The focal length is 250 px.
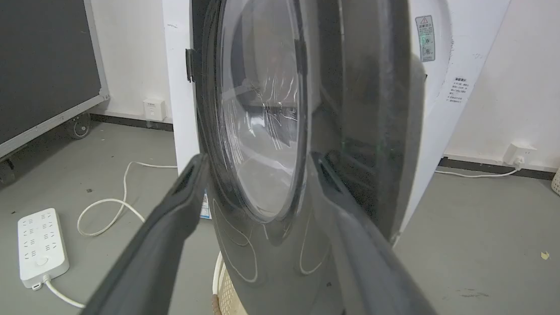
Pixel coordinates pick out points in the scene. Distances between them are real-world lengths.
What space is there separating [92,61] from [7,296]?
93.0 centimetres

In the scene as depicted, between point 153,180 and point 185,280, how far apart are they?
0.438m

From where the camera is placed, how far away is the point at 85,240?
2.082 feet

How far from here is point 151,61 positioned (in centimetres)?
103.5

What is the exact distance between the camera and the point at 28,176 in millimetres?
813

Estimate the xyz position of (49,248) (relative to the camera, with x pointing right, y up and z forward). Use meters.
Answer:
(-0.579, -0.230, 0.568)

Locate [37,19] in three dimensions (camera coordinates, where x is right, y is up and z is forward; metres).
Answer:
(-0.811, 0.462, 0.710)

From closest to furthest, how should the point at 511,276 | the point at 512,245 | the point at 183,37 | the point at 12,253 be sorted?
the point at 183,37 → the point at 12,253 → the point at 511,276 → the point at 512,245

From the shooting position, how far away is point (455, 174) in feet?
3.665

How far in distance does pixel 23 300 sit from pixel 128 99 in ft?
2.962

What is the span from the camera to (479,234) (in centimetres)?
82.7

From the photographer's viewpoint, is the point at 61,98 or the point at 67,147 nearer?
the point at 61,98

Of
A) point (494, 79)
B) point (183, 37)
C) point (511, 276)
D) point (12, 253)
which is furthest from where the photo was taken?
point (494, 79)

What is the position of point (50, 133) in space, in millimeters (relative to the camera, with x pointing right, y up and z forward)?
(-1093, 111, 1063)

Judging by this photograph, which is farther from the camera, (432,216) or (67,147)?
(67,147)

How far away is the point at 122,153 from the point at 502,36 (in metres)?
1.536

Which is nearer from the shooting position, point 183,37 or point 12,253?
point 183,37

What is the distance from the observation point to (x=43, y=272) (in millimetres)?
516

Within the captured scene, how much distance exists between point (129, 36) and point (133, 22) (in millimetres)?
65

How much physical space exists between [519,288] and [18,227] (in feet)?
4.442

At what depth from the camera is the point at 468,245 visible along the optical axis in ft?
2.556

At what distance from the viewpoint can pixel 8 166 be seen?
74.1 centimetres

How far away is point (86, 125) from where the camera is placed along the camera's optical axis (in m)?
1.074
